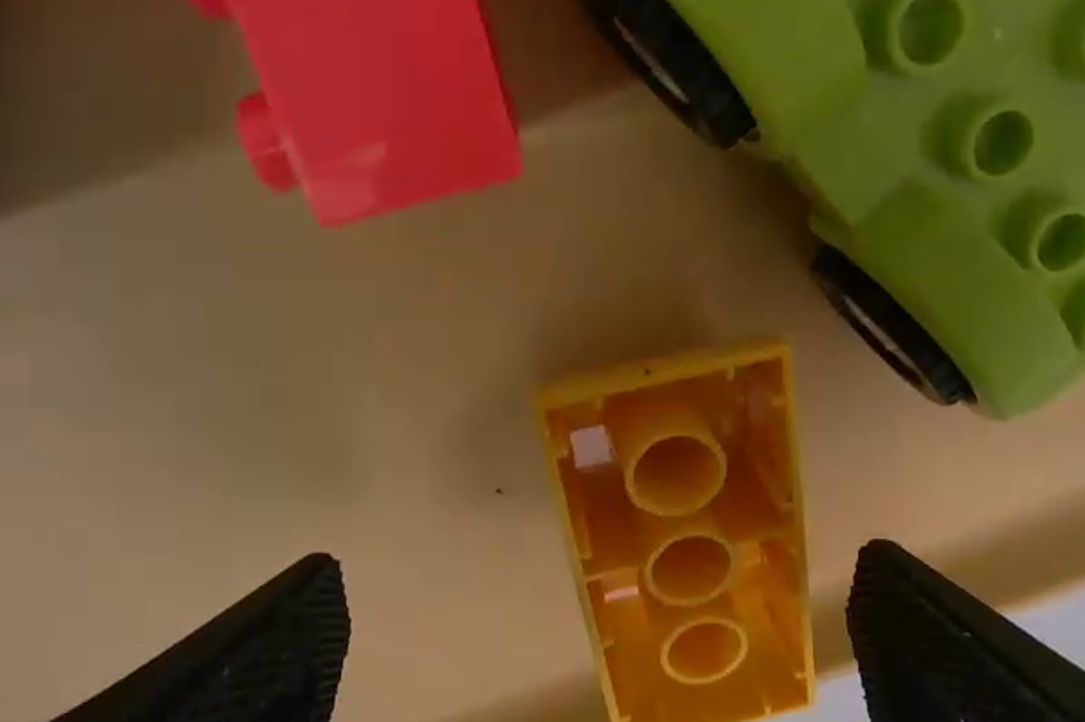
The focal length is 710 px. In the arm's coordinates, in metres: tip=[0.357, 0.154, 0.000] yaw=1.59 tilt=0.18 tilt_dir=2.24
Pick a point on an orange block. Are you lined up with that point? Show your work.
Orange block: pixel (690, 563)
Where the gripper would land: (597, 578)
Error right in the picture ≈ 0.014 m
Error up in the picture ≈ -0.002 m
Picture right, in the arm's axes = (cos(yaw), sin(yaw)) = (cos(1.59), sin(1.59)) = (-0.019, 1.000)
Picture up, in the arm's axes = (-sin(yaw), cos(yaw)) = (-1.000, -0.019)
Move = error right × picture right + error up × picture up = 0.014 × (-0.019, 1.000) + (-0.002) × (-1.000, -0.019) = (0.002, 0.014) m
New position = tip + move = (0.357, 0.154) + (0.002, 0.014) = (0.359, 0.168) m
Length of the move = √(0.002² + 0.014²) = 0.014 m
Lined up (within 0.02 m)? 0.014 < 0.02, so yes
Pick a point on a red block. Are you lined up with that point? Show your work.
Red block: pixel (372, 42)
Where the gripper would land: (597, 578)
Error right in the picture ≈ -0.021 m
Error up in the picture ≈ 0.067 m
Picture right, in the arm's axes = (cos(yaw), sin(yaw)) = (cos(1.59), sin(1.59)) = (-0.019, 1.000)
Picture up, in the arm's axes = (-sin(yaw), cos(yaw)) = (-1.000, -0.019)
Move = error right × picture right + error up × picture up = -0.021 × (-0.019, 1.000) + 0.067 × (-1.000, -0.019) = (-0.067, -0.022) m
New position = tip + move = (0.357, 0.154) + (-0.067, -0.022) = (0.290, 0.132) m
Length of the move = √((-0.067)² + (-0.022)²) = 0.071 m
Lined up (within 0.02 m)? 0.071 ≥ 0.02, so no
